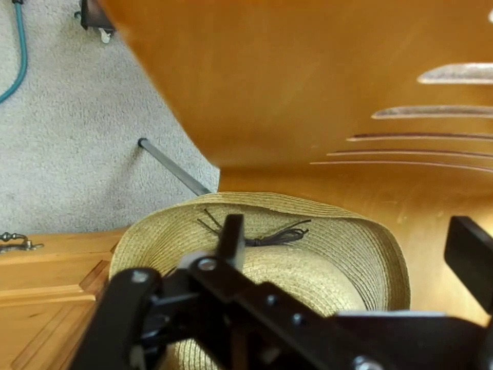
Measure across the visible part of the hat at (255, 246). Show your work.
Physical size ≈ 30.9 cm
Endpoints: (134, 224), (407, 274)
Size in pixels = √((407 - 134)² + (274 - 224)²) = 278 px
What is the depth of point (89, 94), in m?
0.725
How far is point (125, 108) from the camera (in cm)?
74.0
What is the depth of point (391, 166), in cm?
33.3
